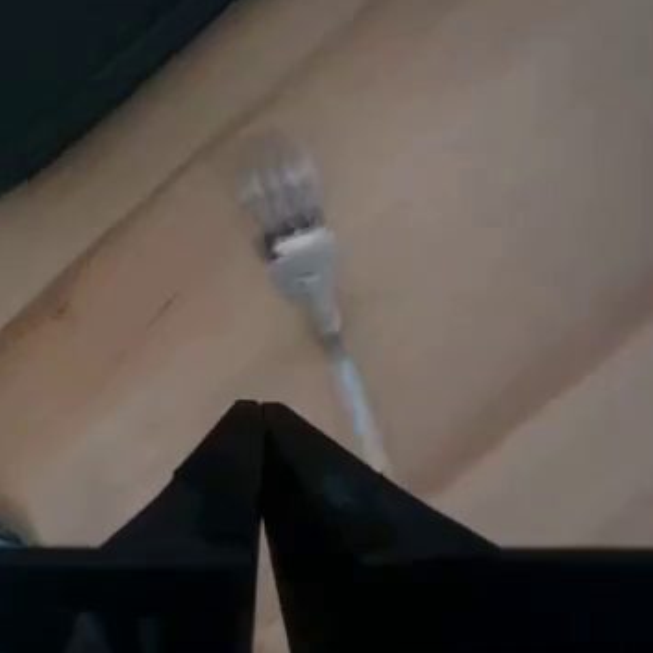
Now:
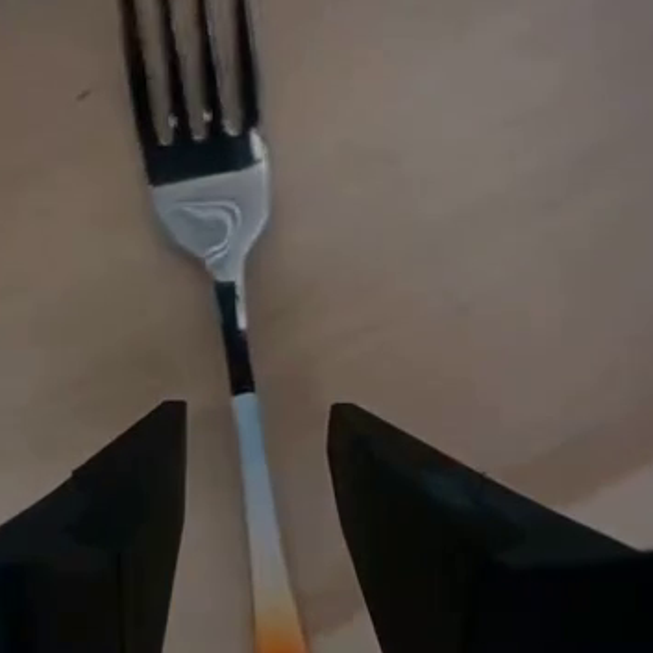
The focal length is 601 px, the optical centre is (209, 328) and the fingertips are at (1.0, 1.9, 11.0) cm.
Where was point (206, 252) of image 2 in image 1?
[301, 295]
